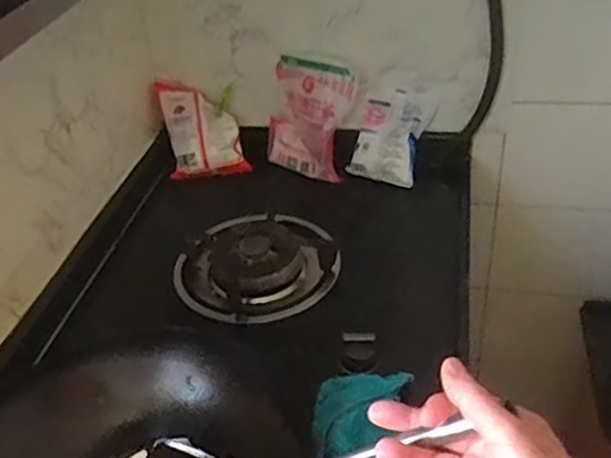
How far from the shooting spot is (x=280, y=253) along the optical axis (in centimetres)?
100.8

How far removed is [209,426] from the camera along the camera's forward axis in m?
0.686

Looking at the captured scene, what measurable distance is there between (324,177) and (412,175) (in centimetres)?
16.5

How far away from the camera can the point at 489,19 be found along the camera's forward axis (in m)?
1.179

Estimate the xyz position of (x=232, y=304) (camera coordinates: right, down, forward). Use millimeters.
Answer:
(-100, 104, 928)

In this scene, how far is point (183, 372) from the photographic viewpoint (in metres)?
0.695

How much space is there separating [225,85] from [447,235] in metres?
0.520

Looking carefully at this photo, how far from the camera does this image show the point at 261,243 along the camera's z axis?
3.318 ft

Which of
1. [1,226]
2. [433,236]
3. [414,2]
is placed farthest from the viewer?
[433,236]

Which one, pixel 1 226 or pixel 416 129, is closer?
pixel 1 226

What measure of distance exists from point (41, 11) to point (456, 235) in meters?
0.813

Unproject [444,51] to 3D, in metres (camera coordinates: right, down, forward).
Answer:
(0.246, -0.313, 1.198)

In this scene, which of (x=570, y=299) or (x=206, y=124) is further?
(x=570, y=299)

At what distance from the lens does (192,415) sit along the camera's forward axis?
68.6cm

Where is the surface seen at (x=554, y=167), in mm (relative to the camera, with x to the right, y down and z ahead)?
(468, -116, 1279)

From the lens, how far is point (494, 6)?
1171 mm

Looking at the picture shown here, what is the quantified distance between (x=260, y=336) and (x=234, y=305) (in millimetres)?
55

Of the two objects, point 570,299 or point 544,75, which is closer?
point 544,75

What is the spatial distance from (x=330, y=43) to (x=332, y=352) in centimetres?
58.1

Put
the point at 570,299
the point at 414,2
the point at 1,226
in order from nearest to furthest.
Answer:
1. the point at 1,226
2. the point at 414,2
3. the point at 570,299

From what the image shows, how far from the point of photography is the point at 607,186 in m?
1.276

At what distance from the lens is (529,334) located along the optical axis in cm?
148.4

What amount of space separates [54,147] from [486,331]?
98.3 cm
